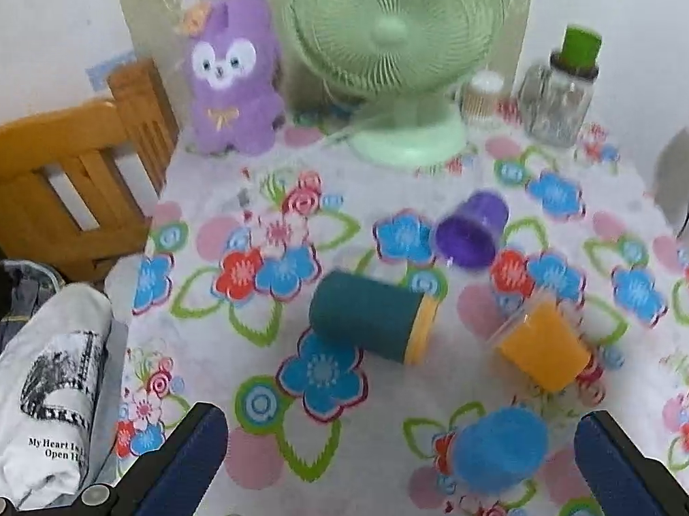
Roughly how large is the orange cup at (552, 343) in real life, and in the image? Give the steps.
Actual size ≈ 6.3 cm
Opposite edges: (521, 372), (572, 325)
Size in pixels = √((572 − 521)² + (372 − 325)²) = 69 px
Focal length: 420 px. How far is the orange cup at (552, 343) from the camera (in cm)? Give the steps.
Distance = focal length × actual size ÷ size in pixels = 420 × 6.3 ÷ 69 = 38.3 cm
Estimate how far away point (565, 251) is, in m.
0.477
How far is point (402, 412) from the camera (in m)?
0.368
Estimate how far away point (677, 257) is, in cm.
48.5
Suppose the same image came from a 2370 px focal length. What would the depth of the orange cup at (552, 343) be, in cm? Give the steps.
Distance = focal length × actual size ÷ size in pixels = 2370 × 6.3 ÷ 69 = 216.4 cm
